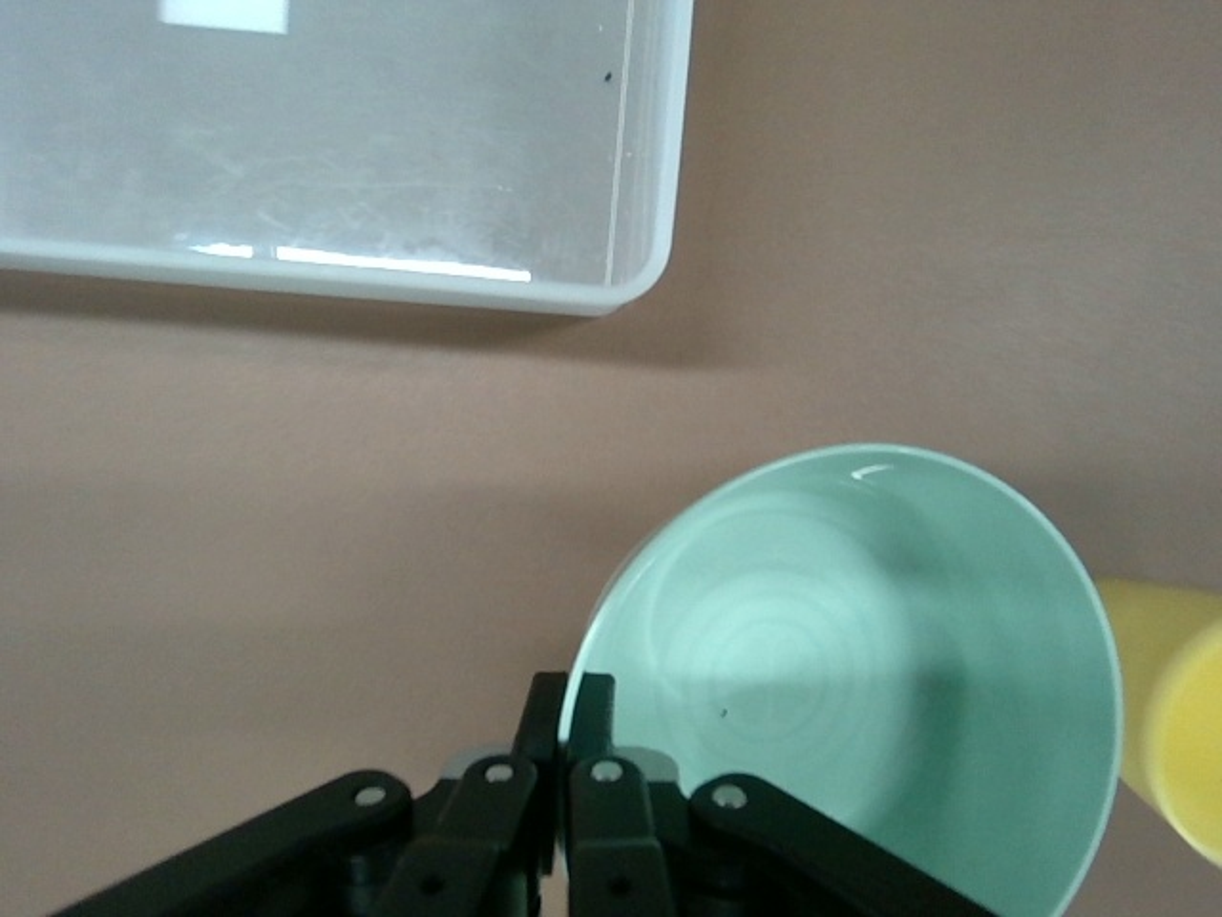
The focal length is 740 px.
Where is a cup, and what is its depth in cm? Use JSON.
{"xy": [863, 629], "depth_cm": 18.5}
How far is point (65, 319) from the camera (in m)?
0.27
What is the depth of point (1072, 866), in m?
0.14
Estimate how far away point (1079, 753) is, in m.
0.15
